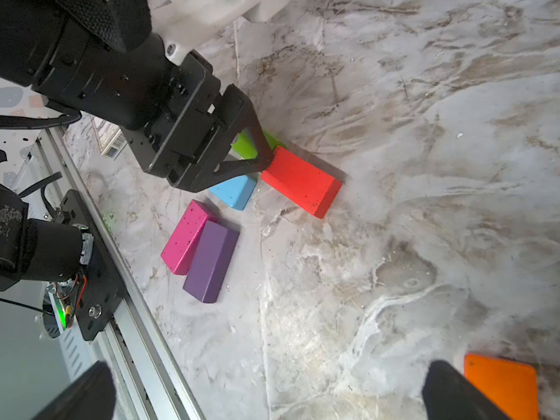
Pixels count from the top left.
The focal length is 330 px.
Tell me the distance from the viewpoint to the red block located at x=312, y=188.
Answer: ~9.4 inches
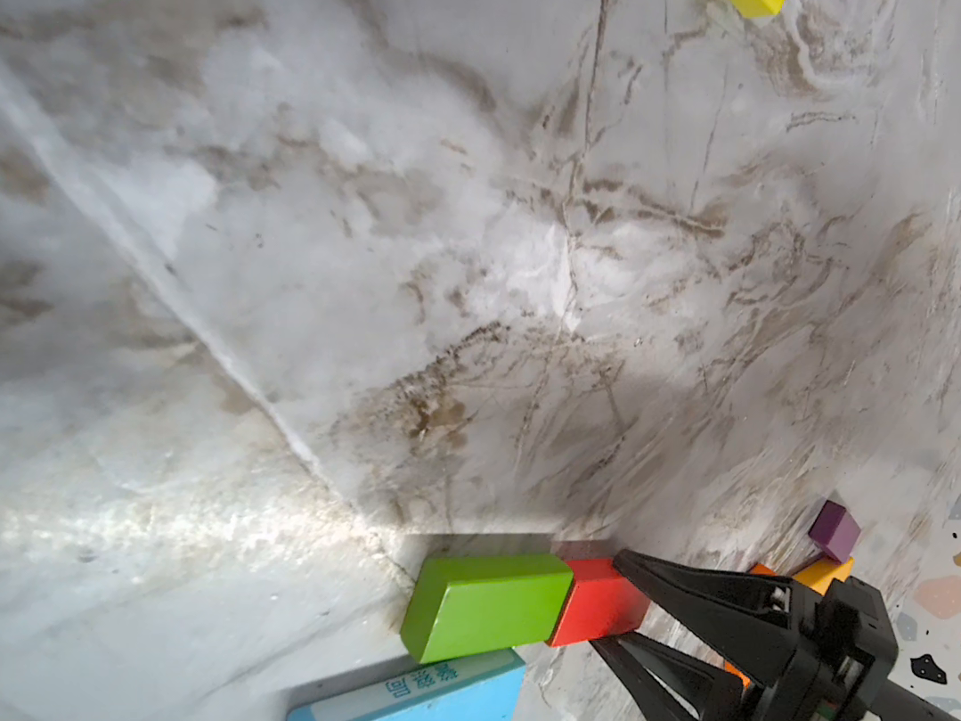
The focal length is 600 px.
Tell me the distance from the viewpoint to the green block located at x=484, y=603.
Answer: ~7.9 inches
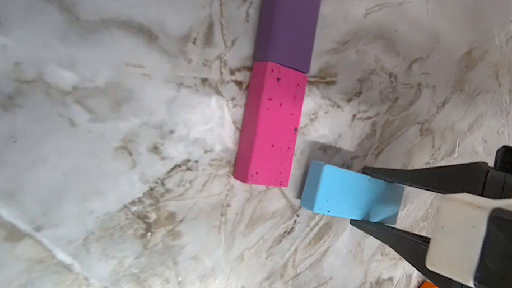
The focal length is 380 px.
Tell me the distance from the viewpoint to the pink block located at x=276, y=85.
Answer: ~7.8 inches
